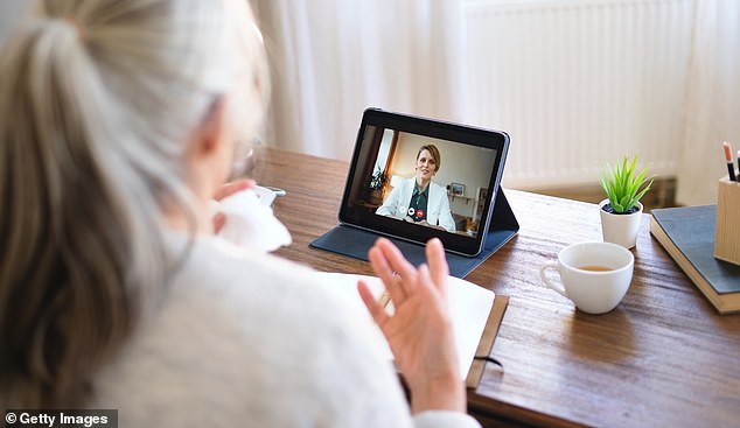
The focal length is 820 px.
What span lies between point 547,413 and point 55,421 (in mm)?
542

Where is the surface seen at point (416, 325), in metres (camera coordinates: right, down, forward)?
(0.06, 0.14, 1.04)

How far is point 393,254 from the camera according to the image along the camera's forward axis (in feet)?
3.57

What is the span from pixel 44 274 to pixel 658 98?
8.57 feet

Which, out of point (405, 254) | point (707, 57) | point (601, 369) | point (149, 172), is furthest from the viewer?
point (707, 57)

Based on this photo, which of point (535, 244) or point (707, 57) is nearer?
point (535, 244)

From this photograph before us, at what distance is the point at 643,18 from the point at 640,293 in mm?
1827

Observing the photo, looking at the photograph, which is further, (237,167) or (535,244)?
(535,244)

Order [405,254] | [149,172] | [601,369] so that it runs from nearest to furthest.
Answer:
[149,172] → [601,369] → [405,254]

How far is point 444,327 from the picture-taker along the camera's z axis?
39.2 inches

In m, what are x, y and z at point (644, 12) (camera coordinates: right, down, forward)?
(0.92, -0.68, 2.76)

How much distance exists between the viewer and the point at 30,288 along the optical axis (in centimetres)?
67

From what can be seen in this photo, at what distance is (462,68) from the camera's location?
2771 millimetres

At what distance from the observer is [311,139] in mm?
2883

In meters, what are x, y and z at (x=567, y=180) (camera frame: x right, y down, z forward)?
(0.73, -0.12, 3.03)

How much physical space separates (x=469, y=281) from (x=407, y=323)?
9.6 inches

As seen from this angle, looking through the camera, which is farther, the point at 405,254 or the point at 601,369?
the point at 405,254

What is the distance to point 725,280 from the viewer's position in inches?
45.4

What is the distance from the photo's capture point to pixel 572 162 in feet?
9.86

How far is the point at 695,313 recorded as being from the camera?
1.14 metres

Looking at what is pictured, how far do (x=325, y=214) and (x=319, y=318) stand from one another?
2.66 feet

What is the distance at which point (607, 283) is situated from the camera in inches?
44.3

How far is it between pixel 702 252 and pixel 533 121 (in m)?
1.73
